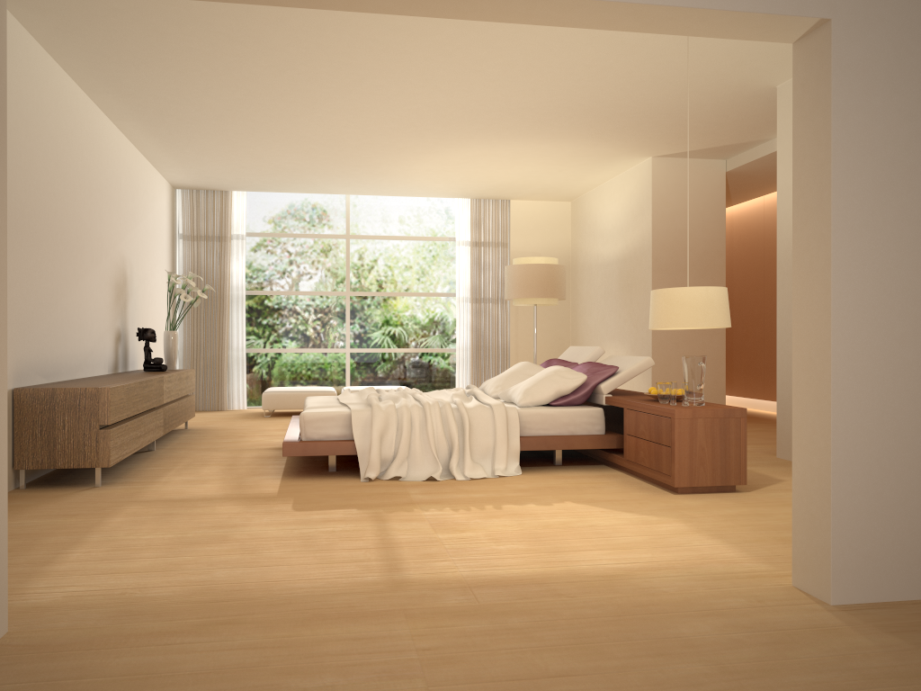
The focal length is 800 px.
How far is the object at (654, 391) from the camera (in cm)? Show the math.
Edges: (647, 391), (683, 391)
Real span ≈ 25.9 cm
Apparent span = 683 - 647 = 36 px
Depth = focal length * real span / apparent span = 800 * 25.9 / 36 = 575.6 cm
